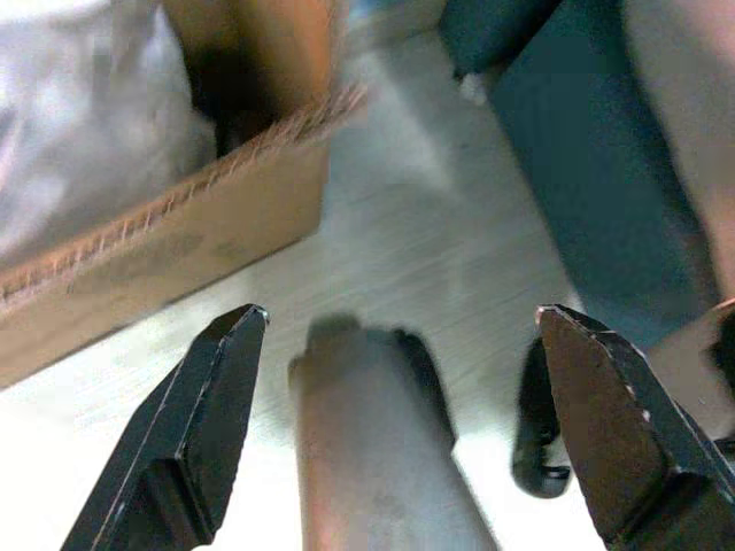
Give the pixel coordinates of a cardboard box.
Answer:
[172, 241]

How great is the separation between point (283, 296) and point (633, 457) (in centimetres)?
50.9

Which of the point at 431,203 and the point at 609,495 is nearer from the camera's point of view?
the point at 609,495

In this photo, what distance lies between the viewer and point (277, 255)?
562mm

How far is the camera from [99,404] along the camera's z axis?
0.526 m

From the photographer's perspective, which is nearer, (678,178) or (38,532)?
(678,178)

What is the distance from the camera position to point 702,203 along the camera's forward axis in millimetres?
377

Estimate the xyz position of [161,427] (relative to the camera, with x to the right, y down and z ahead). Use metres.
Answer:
(-0.032, 0.024, 0.069)

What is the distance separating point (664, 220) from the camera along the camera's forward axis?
0.417m

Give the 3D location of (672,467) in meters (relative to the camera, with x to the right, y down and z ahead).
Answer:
(0.042, 0.028, 0.064)

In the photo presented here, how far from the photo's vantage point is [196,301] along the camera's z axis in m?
0.546

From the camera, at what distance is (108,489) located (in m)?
0.062

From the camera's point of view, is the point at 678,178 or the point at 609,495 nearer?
the point at 609,495

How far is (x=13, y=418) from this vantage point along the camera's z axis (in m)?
0.514

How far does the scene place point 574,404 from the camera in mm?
93

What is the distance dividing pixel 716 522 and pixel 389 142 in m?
0.570

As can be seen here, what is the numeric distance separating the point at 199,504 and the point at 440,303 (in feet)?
1.731

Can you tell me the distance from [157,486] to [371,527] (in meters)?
0.089
